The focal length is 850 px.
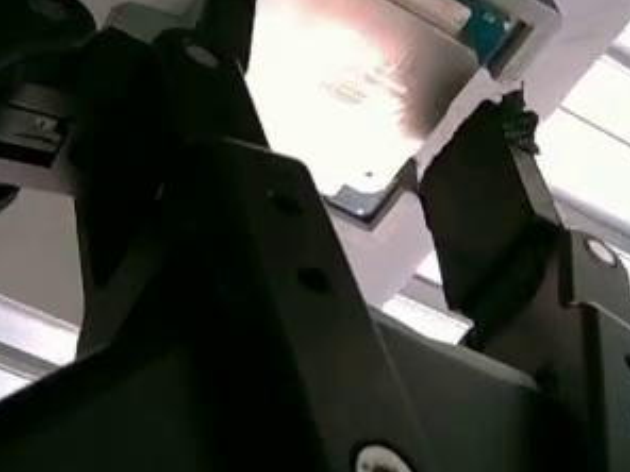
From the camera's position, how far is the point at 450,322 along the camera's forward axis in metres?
0.23

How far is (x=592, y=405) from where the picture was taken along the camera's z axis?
0.289 ft

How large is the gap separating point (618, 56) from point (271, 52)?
7.6cm

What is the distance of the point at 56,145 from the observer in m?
0.11

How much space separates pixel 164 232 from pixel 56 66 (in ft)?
0.09

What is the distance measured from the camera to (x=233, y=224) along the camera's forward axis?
83 mm

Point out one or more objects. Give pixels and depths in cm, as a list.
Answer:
- cpu [354, 73]: 15.7 cm

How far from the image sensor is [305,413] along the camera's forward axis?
0.219 ft

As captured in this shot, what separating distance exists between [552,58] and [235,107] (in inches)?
3.49

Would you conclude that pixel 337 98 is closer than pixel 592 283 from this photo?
No

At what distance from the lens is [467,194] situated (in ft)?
0.47

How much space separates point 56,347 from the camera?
238mm

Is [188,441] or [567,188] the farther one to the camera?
[567,188]

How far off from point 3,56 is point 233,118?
2.8cm

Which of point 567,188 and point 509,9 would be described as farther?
point 567,188

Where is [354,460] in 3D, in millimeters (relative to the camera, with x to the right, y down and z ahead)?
(3, 17, 66)

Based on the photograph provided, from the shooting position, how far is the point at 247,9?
0.418ft

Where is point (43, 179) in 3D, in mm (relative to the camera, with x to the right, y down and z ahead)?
(-36, -8, 112)
